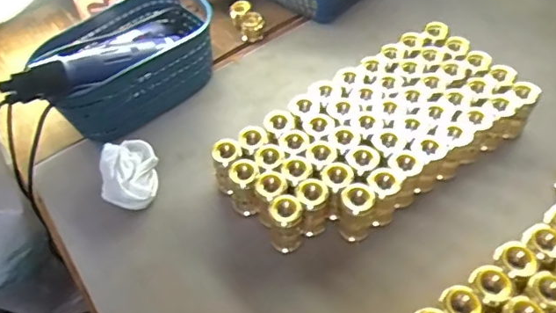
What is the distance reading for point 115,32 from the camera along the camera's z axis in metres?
0.655

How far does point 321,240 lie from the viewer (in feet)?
1.772

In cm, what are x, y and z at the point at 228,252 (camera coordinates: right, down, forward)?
(-5.1, 9.9, 52.3)

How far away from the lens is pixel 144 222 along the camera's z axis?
551 millimetres

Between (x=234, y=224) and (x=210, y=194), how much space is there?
0.046 m

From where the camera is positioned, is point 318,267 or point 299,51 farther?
point 299,51

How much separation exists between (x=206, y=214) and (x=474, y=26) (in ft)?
1.434

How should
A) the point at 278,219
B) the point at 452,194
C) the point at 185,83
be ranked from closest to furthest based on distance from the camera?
the point at 278,219 < the point at 452,194 < the point at 185,83

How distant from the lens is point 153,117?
2.099 ft

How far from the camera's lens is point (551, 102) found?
25.58 inches

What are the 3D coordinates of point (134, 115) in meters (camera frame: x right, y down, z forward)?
(-0.177, -0.050, 0.621)

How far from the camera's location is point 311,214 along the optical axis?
1.673 ft

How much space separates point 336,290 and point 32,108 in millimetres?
454

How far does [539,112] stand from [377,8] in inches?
9.97

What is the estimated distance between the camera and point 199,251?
521 mm

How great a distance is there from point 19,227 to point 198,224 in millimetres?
296

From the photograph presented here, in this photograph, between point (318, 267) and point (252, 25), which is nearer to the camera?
point (318, 267)

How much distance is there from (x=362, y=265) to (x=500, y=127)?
20.9cm

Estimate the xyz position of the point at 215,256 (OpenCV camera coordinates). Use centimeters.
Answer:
(-6.4, 10.2, 51.9)

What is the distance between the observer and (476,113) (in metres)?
0.553

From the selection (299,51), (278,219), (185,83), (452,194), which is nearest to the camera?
(278,219)

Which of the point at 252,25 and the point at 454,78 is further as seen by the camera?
the point at 252,25

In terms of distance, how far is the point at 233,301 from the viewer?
485mm
